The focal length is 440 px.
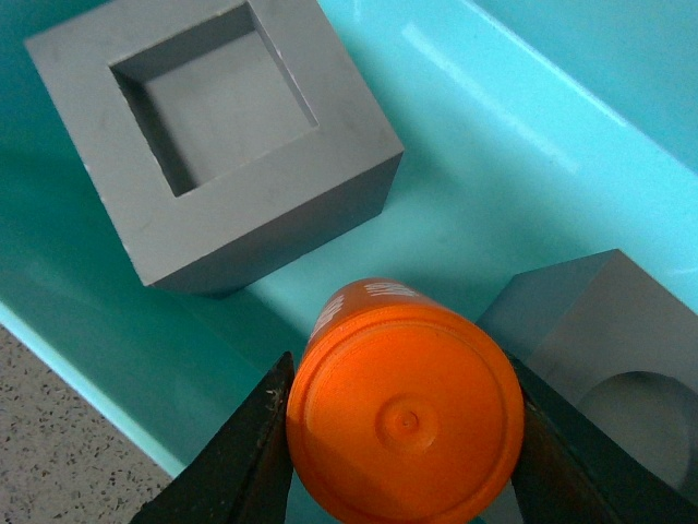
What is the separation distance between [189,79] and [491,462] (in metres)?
0.149

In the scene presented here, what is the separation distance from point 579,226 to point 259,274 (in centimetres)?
15.9

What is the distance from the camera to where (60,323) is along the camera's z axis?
0.119m

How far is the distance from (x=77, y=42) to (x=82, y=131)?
3.1cm

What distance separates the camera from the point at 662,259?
21.6 cm

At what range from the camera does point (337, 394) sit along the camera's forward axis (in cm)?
7.9

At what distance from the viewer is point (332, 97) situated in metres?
0.138

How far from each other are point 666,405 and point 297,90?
0.155m

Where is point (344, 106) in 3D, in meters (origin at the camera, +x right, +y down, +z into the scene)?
(-0.002, -0.051, 0.137)

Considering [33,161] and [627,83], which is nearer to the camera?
[33,161]

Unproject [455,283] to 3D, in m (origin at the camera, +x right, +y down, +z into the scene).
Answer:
(0.051, 0.008, 0.209)

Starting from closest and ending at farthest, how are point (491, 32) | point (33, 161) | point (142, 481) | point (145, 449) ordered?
1. point (145, 449)
2. point (33, 161)
3. point (142, 481)
4. point (491, 32)

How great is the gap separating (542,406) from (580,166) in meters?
0.181

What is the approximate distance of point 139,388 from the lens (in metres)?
0.120

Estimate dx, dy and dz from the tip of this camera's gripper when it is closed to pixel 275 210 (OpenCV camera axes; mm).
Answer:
(-30, -40, 32)

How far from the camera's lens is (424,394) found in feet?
0.260

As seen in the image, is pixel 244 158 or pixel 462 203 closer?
pixel 244 158

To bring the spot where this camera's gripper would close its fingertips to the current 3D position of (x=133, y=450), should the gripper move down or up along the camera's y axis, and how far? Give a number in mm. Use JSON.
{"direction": "down", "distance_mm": 63}

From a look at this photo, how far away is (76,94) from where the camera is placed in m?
0.135

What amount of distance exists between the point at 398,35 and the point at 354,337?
20.1cm

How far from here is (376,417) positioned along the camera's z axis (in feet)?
0.259

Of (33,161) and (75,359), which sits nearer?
(75,359)

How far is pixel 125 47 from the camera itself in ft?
0.452

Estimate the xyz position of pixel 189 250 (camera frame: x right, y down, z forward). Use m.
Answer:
(-0.048, -0.005, 0.129)

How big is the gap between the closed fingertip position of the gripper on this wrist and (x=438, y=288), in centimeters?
11.5

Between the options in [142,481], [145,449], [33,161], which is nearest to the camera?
[145,449]

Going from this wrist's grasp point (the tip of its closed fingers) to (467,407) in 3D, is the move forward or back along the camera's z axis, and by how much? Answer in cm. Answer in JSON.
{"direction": "back", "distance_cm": 2.1}
